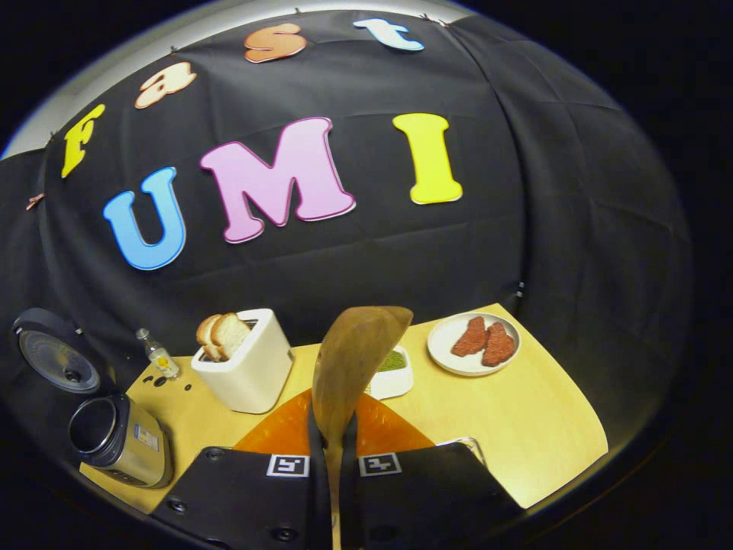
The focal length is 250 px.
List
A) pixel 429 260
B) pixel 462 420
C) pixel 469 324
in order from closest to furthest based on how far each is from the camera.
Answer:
1. pixel 462 420
2. pixel 469 324
3. pixel 429 260

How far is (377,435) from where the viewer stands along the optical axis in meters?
0.080

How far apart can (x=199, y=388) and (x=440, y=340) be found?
0.627 metres

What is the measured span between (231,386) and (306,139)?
66.7 centimetres

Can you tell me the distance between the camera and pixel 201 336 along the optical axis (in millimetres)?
364

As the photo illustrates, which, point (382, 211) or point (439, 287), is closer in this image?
point (382, 211)

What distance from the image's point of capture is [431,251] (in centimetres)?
70.6

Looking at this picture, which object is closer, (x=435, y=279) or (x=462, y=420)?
(x=462, y=420)

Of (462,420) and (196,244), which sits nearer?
(462,420)

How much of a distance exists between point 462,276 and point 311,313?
0.493m

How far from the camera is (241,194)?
548 millimetres

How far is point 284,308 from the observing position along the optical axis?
2.231 feet

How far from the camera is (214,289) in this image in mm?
616

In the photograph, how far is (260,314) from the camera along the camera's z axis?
497 mm

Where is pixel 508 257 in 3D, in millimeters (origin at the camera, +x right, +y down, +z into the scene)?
(517, -72, 774)

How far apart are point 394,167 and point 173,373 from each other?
916 mm

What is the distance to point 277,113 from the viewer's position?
0.489 m

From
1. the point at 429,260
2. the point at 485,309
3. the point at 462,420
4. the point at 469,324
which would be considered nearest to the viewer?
the point at 462,420

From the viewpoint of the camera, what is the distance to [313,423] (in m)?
0.087

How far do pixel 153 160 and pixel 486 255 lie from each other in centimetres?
111.7

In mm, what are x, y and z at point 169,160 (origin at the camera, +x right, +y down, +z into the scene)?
(-547, -391, 454)

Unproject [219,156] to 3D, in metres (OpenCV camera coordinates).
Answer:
(-0.376, -0.369, 0.494)

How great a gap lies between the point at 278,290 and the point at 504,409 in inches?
25.14
